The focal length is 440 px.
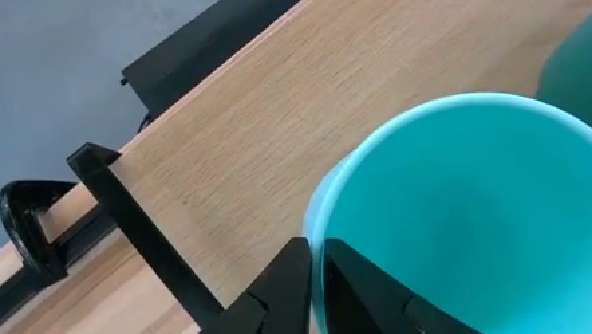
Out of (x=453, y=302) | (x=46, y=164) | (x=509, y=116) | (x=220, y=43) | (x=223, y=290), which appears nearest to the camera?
(x=509, y=116)

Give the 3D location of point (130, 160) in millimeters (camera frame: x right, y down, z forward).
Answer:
(-75, -3, 195)

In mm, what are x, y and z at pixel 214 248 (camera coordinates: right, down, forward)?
(-37, 37, 195)

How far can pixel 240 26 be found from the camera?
75.0cm

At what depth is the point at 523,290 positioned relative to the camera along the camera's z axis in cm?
13.2

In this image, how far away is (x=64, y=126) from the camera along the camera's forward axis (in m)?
1.163

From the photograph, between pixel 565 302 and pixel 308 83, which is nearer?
pixel 565 302

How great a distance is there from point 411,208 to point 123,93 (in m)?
1.173

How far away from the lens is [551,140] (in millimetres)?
113

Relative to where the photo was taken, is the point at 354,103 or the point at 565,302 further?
the point at 354,103

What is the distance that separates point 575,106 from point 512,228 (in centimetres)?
7.6

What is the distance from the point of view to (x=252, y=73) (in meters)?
0.199

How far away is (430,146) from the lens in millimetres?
122

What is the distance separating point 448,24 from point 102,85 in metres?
1.152

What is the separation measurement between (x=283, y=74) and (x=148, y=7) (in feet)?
3.757

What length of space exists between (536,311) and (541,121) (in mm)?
58

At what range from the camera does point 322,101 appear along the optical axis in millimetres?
200

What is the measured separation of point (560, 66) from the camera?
18.7 centimetres

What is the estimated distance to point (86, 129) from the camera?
1.165 meters

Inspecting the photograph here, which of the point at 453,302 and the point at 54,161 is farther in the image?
the point at 54,161

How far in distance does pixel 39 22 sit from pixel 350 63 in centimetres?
127.3

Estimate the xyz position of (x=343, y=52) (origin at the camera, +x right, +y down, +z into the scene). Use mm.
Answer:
(22, -52, 202)

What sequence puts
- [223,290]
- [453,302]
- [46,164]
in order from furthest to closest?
1. [46,164]
2. [223,290]
3. [453,302]
